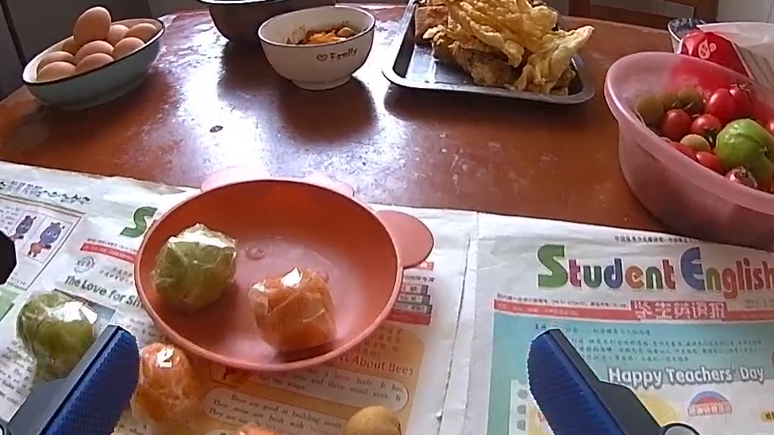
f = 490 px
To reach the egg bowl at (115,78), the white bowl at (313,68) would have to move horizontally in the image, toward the left.
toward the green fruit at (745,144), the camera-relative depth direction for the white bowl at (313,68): closer
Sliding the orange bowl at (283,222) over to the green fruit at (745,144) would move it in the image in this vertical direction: up.
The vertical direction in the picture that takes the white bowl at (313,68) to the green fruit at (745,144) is down.
